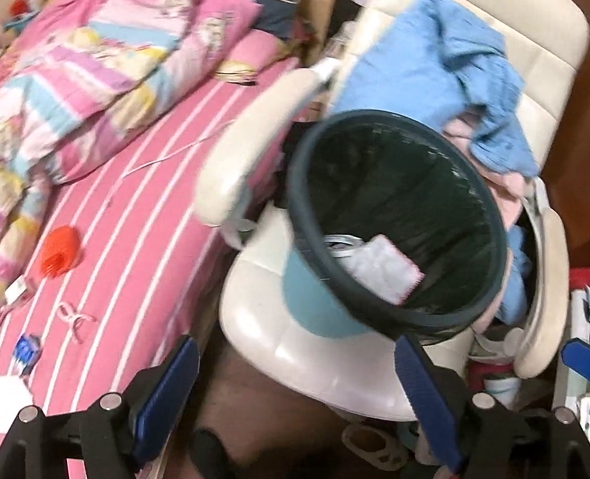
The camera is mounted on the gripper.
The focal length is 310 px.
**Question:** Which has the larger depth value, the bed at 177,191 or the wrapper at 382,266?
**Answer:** the bed

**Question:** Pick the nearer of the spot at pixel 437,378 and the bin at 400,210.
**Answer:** the spot at pixel 437,378

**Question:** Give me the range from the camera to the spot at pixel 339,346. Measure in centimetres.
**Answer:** 53.4 centimetres

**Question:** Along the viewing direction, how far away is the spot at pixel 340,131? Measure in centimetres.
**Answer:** 35.2 centimetres

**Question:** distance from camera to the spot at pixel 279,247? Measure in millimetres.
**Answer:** 592 millimetres

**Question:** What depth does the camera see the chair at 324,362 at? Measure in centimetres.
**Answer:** 52.1 centimetres

